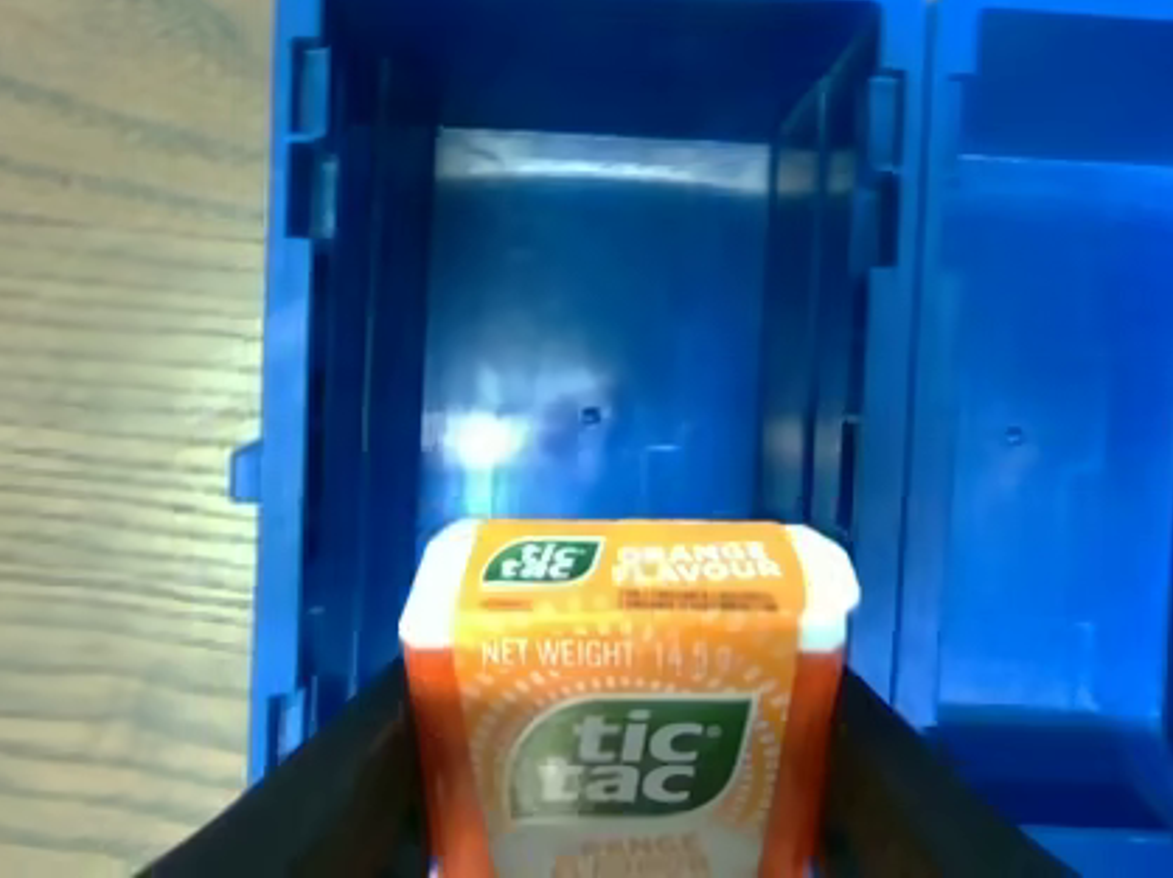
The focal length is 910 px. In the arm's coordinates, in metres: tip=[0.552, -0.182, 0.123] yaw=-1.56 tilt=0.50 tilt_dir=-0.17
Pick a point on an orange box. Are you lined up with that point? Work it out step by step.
Orange box: at (629, 604)
Where the gripper would land: (606, 712)
Gap right in the picture ≈ 0.001 m
Gap up in the picture ≈ 0.016 m
Picture right, in the arm's axes = (cos(yaw), sin(yaw)) = (cos(-1.56), sin(-1.56)) = (0.011, -1.000)
Picture up, in the arm's axes = (-sin(yaw), cos(yaw)) = (1.000, 0.011)
Move = gap right × picture right + gap up × picture up = 0.001 × (0.011, -1.000) + 0.016 × (1.000, 0.011) = (0.016, -0.001) m
New position = tip + move = (0.552, -0.182) + (0.016, -0.001) = (0.568, -0.183) m
Distance to move = √(0.016² + (-0.001)²) = 0.016 m
Lined up (within 0.02 m)? 0.016 < 0.02, so yes
